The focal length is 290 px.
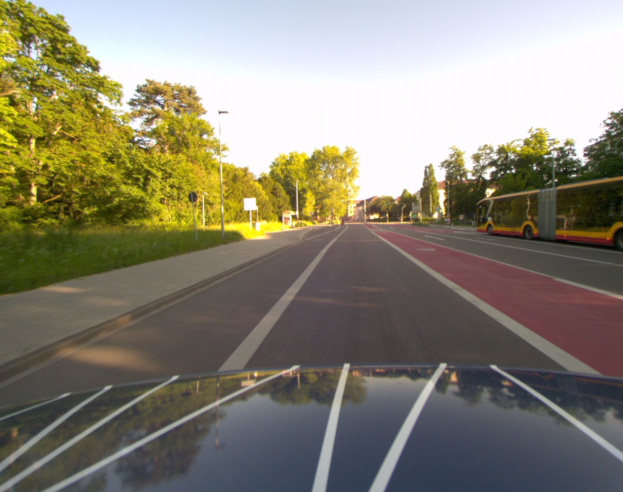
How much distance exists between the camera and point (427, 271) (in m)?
8.22

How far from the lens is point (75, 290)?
25.6 feet

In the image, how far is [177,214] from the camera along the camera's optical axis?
1239 inches

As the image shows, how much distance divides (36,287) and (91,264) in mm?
1840

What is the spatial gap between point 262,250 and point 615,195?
1641 centimetres

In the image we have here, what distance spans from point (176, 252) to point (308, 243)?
27.9 feet

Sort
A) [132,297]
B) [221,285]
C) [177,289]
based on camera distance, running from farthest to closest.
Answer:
[221,285]
[177,289]
[132,297]

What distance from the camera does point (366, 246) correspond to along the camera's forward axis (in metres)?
16.2

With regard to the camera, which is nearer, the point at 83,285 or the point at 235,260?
the point at 83,285

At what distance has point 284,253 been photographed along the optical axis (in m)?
14.6

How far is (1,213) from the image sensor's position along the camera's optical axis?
21602 mm

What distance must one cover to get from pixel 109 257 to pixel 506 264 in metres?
13.0

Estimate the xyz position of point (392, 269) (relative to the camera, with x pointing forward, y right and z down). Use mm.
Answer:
(8806, 2594, 726)

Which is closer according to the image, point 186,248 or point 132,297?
point 132,297

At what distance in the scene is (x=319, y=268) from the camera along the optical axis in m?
9.83

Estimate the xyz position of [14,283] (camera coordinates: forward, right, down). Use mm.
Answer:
(7164, -6337, 758)

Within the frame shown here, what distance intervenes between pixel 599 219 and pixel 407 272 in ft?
35.7

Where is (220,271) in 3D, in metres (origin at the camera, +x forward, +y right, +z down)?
(9.65, -2.80, 0.78)

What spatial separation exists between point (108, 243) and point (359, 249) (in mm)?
10569

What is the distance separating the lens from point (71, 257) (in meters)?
9.22

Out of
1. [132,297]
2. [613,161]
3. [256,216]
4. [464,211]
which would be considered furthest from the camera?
[256,216]

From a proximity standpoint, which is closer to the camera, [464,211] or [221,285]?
[221,285]

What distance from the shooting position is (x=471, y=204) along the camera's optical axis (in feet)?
170
